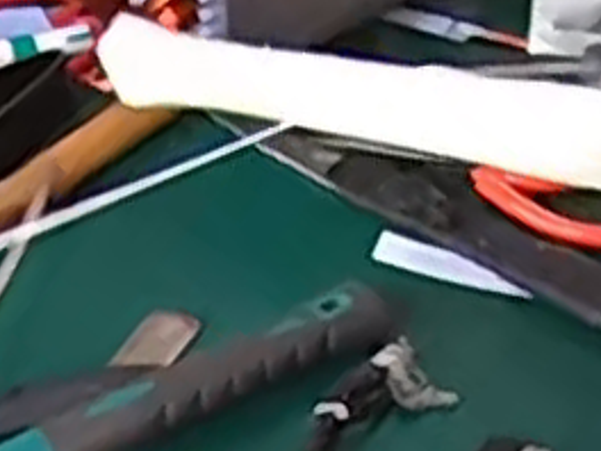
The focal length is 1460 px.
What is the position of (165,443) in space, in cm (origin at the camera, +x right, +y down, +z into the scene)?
(-5.0, 8.0, 53.0)

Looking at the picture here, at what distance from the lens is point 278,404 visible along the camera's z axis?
0.544m

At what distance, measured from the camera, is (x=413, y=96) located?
0.518 meters

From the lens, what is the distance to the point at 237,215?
62.6cm

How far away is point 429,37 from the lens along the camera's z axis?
0.720 meters

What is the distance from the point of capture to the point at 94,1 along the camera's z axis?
0.714 m

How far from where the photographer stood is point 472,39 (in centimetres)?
72.0

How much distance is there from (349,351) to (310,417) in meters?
0.031

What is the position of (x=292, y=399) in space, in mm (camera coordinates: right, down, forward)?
(-3, 65, 544)

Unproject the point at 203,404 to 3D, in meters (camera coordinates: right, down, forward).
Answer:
(-0.036, 0.066, 0.533)

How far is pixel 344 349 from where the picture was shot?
0.551m

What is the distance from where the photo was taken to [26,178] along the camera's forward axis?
62.4 centimetres

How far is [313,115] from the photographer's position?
1.769 feet
